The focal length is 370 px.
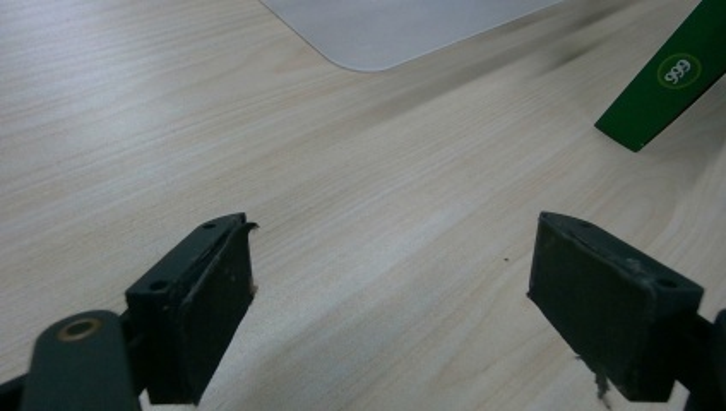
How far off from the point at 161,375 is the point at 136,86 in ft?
0.588

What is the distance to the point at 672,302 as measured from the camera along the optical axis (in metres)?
0.062

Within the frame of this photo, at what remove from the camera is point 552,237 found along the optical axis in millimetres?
88

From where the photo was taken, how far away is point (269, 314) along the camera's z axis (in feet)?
0.445

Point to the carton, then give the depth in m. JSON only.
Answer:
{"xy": [668, 81], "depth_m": 0.186}

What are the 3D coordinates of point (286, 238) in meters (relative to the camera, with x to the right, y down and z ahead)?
(-0.032, 0.014, 0.154)

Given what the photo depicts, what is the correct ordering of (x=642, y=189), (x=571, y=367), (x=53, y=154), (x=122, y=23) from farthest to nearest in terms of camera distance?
1. (x=122, y=23)
2. (x=642, y=189)
3. (x=53, y=154)
4. (x=571, y=367)

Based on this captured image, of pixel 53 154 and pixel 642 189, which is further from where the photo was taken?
pixel 642 189

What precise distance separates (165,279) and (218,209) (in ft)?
0.320

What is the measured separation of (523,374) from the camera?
0.442 ft

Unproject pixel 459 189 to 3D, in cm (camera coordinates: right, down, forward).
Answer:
(4.7, -0.8, 18.1)

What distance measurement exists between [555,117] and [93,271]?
247mm

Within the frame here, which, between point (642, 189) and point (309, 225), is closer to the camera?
point (309, 225)

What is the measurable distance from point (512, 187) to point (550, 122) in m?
0.064

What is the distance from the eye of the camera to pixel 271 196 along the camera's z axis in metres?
0.165

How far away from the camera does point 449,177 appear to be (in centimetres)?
18.5

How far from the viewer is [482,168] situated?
0.192 m

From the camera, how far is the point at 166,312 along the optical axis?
0.062 m
